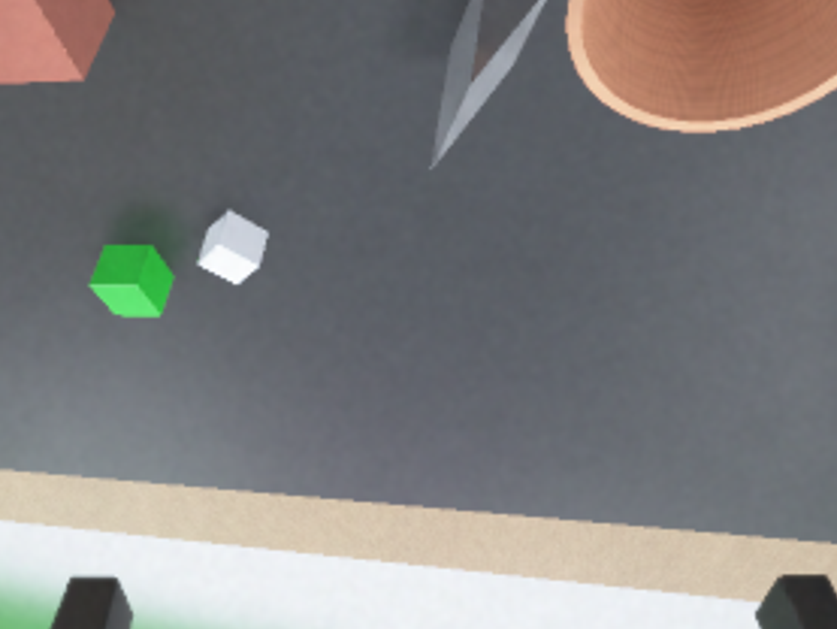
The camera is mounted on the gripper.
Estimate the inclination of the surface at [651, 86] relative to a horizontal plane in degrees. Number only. 84
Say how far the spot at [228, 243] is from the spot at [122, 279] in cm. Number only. 7.8
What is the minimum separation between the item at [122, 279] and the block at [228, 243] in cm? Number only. 4.3
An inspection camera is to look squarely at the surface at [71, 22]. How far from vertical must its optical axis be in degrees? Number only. 89
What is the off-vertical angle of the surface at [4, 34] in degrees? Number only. 90
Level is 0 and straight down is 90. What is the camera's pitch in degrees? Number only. 33
